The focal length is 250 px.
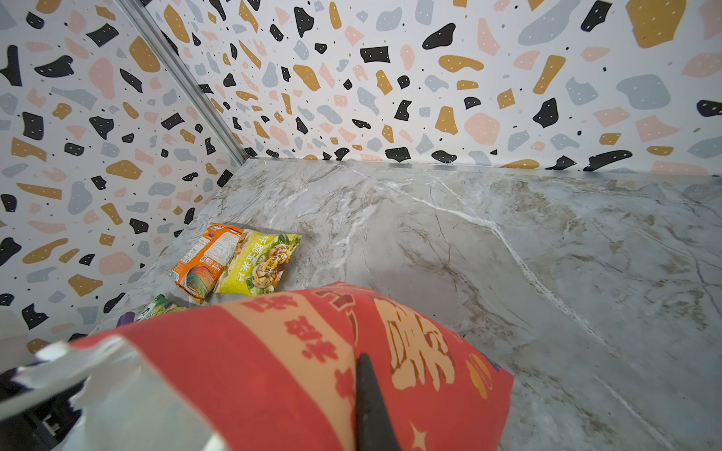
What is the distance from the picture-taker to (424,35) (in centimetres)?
38.6

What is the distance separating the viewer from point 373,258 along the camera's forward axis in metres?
0.421

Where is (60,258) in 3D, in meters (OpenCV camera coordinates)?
(-0.611, 0.067, 0.524)

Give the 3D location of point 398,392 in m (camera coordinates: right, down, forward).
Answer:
(0.015, 0.057, 0.091)

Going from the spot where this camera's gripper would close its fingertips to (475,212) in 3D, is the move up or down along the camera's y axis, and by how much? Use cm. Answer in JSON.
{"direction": "up", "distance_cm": 6.8}

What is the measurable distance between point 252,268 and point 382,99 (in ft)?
1.240

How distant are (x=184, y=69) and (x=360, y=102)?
484 mm

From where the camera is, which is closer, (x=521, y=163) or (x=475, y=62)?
(x=475, y=62)

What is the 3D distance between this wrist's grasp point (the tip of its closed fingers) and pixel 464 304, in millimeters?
284

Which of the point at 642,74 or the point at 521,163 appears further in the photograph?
the point at 521,163

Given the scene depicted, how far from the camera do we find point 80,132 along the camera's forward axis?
525mm

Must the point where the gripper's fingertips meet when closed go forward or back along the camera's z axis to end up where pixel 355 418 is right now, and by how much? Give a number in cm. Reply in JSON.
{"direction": "back", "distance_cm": 2.8}

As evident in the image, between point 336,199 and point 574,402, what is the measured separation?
446 millimetres

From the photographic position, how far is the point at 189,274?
1.593 feet

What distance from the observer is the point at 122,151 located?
1.919ft

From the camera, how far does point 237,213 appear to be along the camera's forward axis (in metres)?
0.625

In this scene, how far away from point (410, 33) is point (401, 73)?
0.190ft

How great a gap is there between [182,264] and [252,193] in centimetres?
22.7

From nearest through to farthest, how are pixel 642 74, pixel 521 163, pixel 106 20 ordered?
pixel 642 74
pixel 521 163
pixel 106 20

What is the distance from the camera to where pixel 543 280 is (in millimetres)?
321

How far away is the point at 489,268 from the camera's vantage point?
35.2 centimetres

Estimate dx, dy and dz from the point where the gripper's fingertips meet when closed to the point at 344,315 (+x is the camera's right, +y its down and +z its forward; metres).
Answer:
(-0.004, -0.016, 0.006)

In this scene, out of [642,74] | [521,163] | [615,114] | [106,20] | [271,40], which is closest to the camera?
[642,74]

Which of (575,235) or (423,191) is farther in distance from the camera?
(423,191)

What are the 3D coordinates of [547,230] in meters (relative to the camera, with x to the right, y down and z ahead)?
(0.273, 0.009, 0.360)

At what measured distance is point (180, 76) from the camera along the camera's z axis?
64.5 centimetres

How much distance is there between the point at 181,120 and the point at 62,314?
48.6 cm
